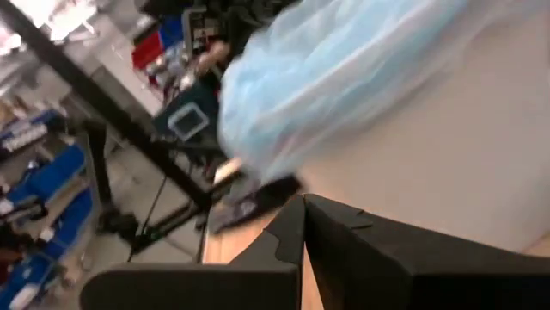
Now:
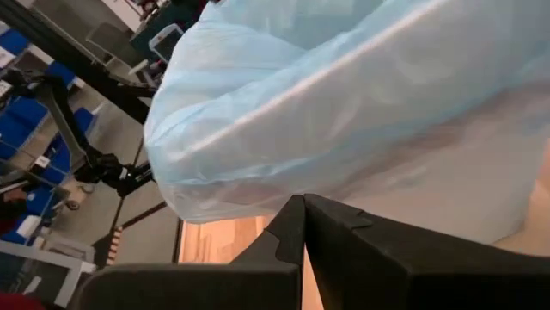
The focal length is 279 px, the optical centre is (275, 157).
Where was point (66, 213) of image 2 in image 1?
[58, 295]
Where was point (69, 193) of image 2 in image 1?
[66, 270]
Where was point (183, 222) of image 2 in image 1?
hidden
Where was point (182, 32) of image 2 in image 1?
[200, 112]
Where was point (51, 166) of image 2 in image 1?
[54, 240]
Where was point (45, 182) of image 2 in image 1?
[43, 256]
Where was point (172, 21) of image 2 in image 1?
[192, 101]
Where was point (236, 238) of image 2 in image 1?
hidden
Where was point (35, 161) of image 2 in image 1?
[40, 235]
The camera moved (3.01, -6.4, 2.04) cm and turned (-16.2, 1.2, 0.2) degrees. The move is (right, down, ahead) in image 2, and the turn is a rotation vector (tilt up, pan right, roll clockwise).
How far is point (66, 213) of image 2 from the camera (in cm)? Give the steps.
In image 1: (58, 295)
Lens distortion: small
Corrected for the turn = (58, 295) rotated by (16.2, -1.2, -0.2) degrees = (69, 209)
Shift in y = 209 - 213 = -4 px, too small to triangulate
Estimated depth ≈ 338.1 cm
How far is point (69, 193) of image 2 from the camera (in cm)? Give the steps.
In image 1: (66, 270)
Lens distortion: small
Corrected for the turn = (66, 270) rotated by (16.2, -1.2, -0.2) degrees = (72, 187)
Shift in y = 187 - 193 = -6 px, too small to triangulate
Estimated depth ≈ 342.2 cm
